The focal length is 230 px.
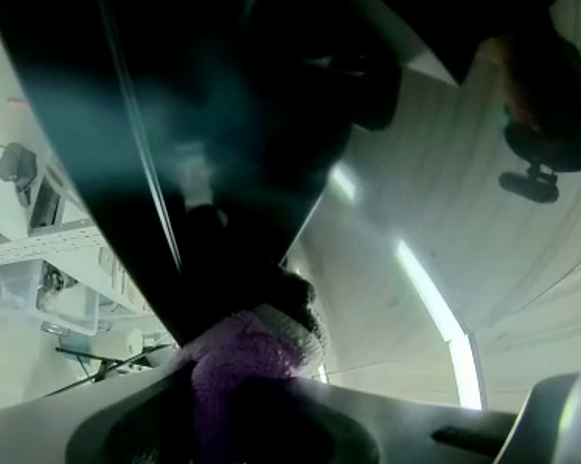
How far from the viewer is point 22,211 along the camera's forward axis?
347 mm

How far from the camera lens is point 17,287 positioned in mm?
471

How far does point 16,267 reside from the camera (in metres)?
0.487

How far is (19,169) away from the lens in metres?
0.327
